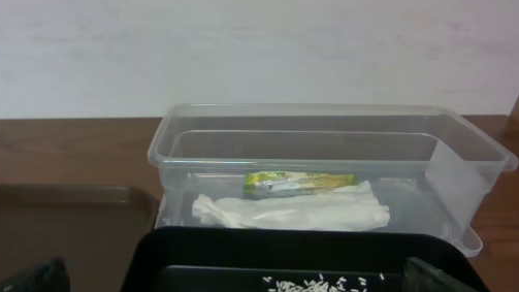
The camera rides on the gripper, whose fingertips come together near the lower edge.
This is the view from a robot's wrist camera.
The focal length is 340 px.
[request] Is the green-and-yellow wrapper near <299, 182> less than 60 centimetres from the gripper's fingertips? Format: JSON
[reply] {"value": true}
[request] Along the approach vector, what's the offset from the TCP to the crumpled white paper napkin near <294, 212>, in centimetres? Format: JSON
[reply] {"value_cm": 22.3}
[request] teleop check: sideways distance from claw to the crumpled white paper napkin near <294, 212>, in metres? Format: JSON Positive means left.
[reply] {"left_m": -0.066}
